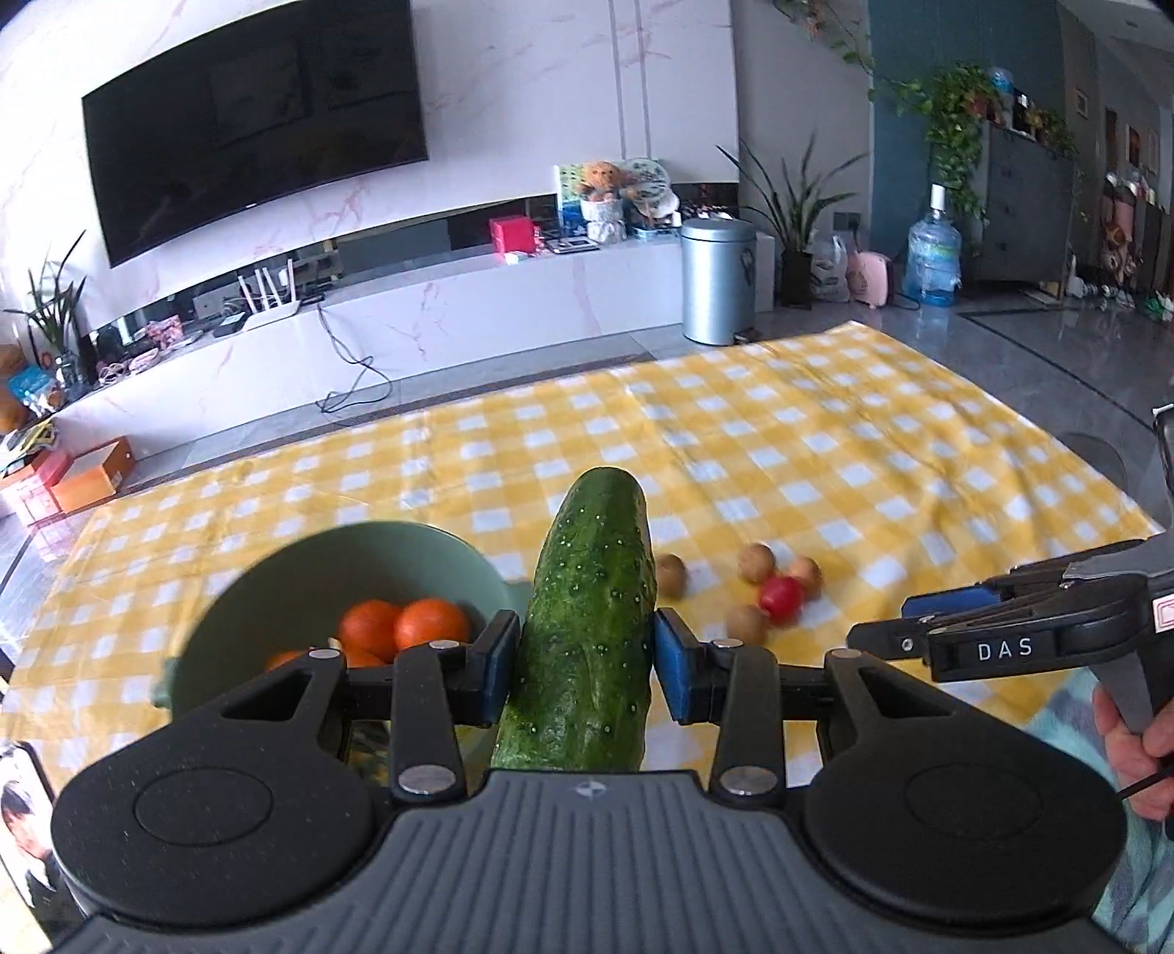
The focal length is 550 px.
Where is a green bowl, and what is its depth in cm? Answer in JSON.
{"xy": [220, 624], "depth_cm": 26.7}
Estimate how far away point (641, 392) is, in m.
0.60
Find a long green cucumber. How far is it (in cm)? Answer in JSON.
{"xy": [591, 624], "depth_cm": 12.9}
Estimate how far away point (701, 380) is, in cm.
61.8
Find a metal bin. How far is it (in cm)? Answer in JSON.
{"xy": [718, 282], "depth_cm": 161.8}
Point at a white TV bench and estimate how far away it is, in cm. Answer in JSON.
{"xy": [440, 308], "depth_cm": 163.3}
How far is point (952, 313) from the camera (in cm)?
204.8
